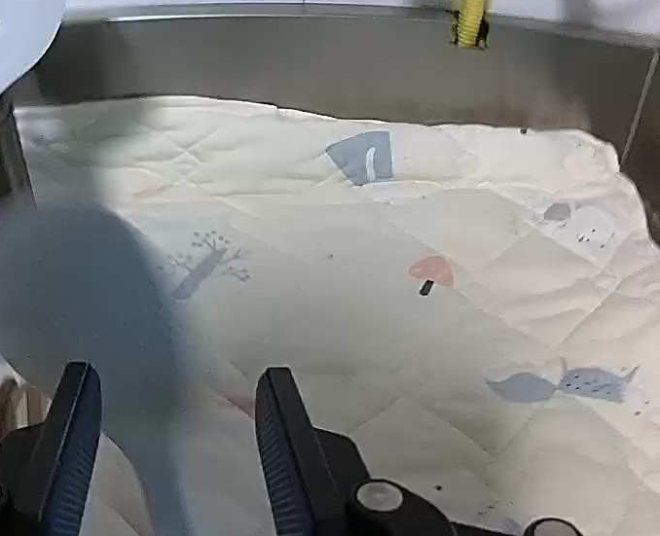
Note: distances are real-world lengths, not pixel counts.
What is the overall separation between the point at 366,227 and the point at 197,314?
12.7 cm

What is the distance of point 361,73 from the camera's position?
1.346 feet

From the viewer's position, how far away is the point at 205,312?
0.324 meters

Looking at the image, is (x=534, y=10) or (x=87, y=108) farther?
(x=534, y=10)

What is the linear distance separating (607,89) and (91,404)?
0.477m

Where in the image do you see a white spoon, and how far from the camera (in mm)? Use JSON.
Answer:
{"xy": [16, 17], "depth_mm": 262}

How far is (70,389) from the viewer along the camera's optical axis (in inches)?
3.92

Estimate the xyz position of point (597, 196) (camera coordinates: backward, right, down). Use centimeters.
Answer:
(-41.2, 20.2, -4.8)

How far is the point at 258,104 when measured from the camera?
40.9cm

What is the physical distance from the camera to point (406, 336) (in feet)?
1.075

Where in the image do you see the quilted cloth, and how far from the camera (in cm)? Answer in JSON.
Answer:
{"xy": [415, 290], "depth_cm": 35.2}

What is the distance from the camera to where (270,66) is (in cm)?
39.5

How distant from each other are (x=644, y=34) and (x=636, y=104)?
0.199ft

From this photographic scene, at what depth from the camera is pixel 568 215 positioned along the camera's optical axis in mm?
400

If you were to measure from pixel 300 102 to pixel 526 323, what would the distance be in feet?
0.712

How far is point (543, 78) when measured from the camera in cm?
43.4

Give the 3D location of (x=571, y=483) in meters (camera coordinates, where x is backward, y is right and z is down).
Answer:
(-0.266, 0.124, 0.105)

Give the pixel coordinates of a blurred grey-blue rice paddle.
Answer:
[74,290]

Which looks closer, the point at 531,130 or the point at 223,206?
the point at 223,206
